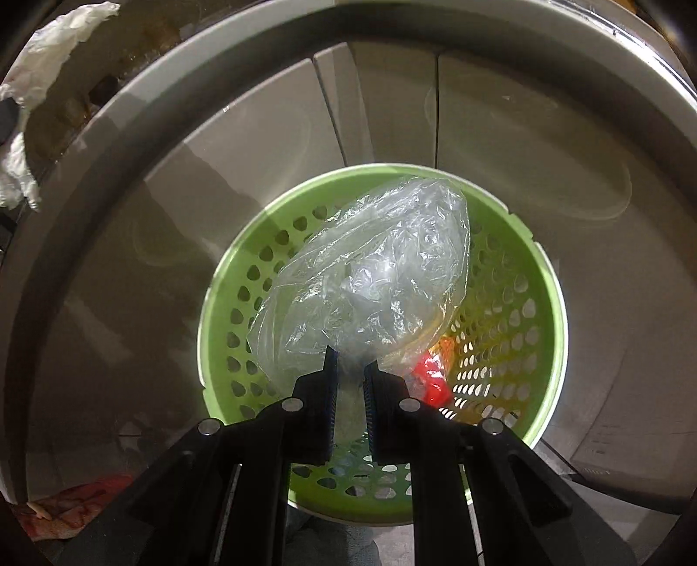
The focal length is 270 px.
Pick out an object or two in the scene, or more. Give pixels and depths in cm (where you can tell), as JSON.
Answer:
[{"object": "green perforated basket", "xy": [540, 278], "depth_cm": 15.3}, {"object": "clear plastic bag", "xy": [370, 278]}]

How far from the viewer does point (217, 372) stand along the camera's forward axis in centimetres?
17.9

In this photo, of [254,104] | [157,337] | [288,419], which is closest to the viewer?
[288,419]

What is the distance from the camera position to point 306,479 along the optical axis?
15.2cm

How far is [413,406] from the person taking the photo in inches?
2.95

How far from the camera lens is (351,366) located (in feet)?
0.392

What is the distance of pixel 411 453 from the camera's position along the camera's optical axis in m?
0.063

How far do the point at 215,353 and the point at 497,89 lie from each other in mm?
267

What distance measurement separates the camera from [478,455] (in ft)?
0.185

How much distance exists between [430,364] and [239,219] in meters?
0.289

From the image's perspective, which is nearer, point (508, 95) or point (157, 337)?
point (508, 95)

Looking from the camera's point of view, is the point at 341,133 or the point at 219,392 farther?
the point at 341,133

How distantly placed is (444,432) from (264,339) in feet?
0.315

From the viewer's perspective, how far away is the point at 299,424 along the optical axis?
7.2 cm

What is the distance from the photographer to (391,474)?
0.573 ft

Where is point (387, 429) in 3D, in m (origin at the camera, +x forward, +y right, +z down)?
(0.070, 0.012, 0.042)

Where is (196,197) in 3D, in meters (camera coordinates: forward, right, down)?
(0.162, -0.107, -0.064)

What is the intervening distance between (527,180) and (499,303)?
11.9cm
